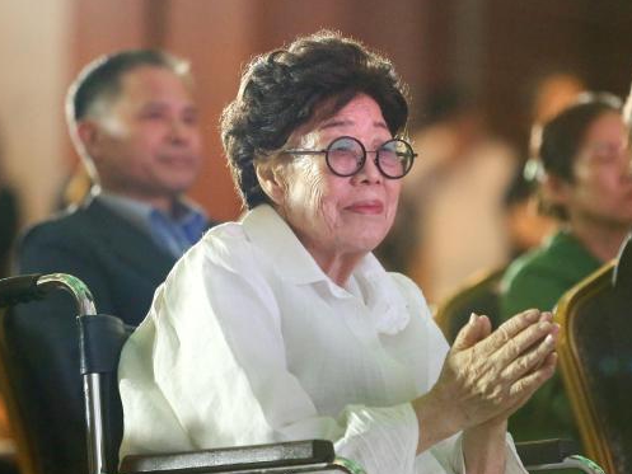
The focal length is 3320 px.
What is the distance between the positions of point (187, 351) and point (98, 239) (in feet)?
6.24

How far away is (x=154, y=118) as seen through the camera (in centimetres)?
635

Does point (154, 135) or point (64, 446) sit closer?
point (64, 446)

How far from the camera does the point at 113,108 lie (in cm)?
636

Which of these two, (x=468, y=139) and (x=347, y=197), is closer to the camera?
(x=347, y=197)

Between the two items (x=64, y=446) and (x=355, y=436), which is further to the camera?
(x=64, y=446)

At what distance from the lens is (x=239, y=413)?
401 cm

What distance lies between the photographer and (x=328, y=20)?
8087 mm

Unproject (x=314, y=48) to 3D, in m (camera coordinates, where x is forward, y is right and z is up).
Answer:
(4.33, 0.00, 0.25)

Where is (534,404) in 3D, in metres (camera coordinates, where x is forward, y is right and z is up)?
(5.93, 0.39, -0.30)

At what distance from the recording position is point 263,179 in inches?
173

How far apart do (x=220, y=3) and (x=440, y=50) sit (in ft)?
6.82

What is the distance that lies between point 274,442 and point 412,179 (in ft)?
26.1

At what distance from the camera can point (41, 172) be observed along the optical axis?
1382 cm

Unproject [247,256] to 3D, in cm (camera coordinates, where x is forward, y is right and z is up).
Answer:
(421, -9, -2)

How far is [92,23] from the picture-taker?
12.2 m

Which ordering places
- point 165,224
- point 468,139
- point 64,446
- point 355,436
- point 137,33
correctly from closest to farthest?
1. point 355,436
2. point 64,446
3. point 165,224
4. point 137,33
5. point 468,139

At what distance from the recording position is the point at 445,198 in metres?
12.0

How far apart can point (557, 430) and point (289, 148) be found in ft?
5.72

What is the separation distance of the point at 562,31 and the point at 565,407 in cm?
695

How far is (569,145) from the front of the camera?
21.4 feet

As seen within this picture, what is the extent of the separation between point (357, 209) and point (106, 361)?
0.39m

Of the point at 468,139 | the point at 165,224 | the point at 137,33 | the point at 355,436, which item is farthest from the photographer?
the point at 468,139
